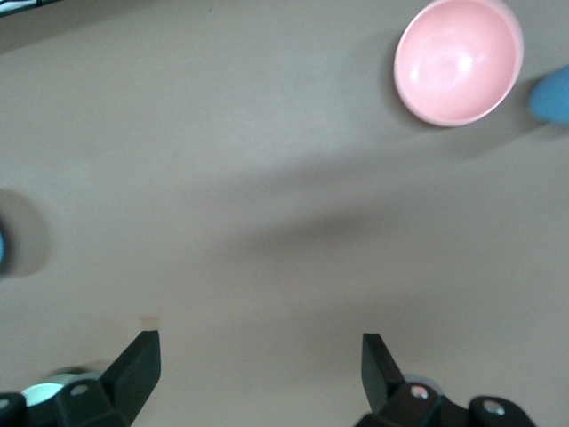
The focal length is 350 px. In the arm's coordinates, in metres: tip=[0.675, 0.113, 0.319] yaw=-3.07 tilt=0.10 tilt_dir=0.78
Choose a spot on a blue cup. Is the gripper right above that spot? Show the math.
Blue cup: pixel (549, 93)
Going straight down, the gripper lands at: (293, 217)
Offset right in the picture ~ 0.297 m
Offset up in the picture ~ 0.152 m
Picture right, in the arm's axes = (cos(yaw), sin(yaw)) = (cos(-3.07), sin(-3.07)) = (-0.997, -0.072)
Picture up, in the arm's axes = (-sin(yaw), cos(yaw)) = (0.072, -0.997)
Move = offset right * picture right + offset up * picture up = 0.297 * (-0.997, -0.072) + 0.152 * (0.072, -0.997) = (-0.285, -0.173) m
Goal = tip + move = (0.675, 0.113) + (-0.285, -0.173) = (0.390, -0.060) m
Distance to move = sqrt((-0.285)**2 + (-0.173)**2) = 0.333 m
Lined up (within 0.02 m)? 0.333 >= 0.02, so no
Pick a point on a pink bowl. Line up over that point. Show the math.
Pink bowl: pixel (459, 55)
Going straight down, the gripper lands at: (293, 217)
Offset right in the picture ~ 0.201 m
Offset up in the picture ~ 0.201 m
Picture right, in the arm's axes = (cos(yaw), sin(yaw)) = (cos(-3.07), sin(-3.07)) = (-0.997, -0.072)
Picture up, in the arm's axes = (-sin(yaw), cos(yaw)) = (0.072, -0.997)
Move = offset right * picture right + offset up * picture up = 0.201 * (-0.997, -0.072) + 0.201 * (0.072, -0.997) = (-0.186, -0.215) m
Goal = tip + move = (0.675, 0.113) + (-0.186, -0.215) = (0.489, -0.102) m
Distance to move = sqrt((-0.186)**2 + (-0.215)**2) = 0.284 m
Lined up already (within 0.02 m)? 0.284 >= 0.02, so no
